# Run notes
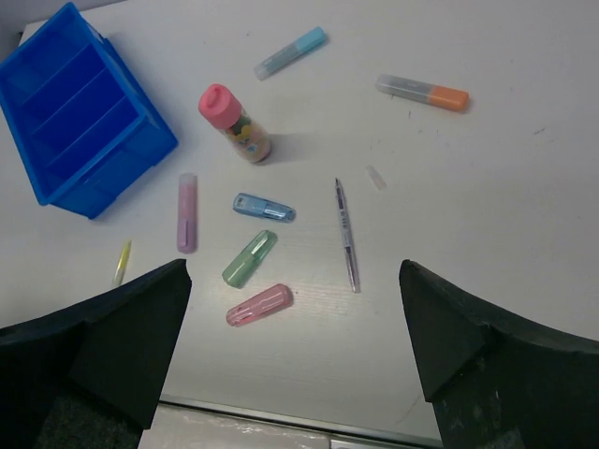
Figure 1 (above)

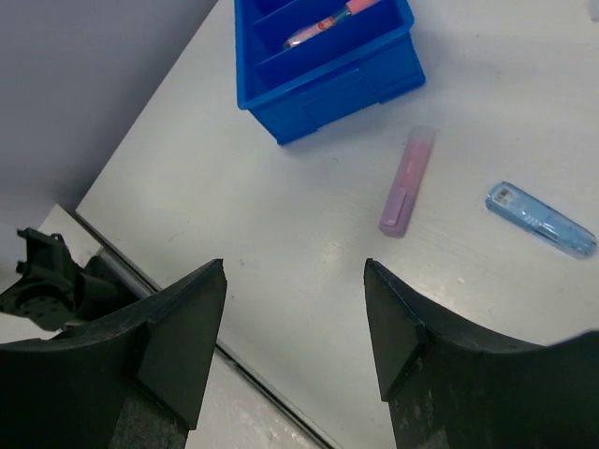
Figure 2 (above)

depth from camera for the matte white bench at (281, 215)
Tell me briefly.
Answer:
0.425 metres, roughly.
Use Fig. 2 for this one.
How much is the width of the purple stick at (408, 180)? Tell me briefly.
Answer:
Approximately 0.024 metres.
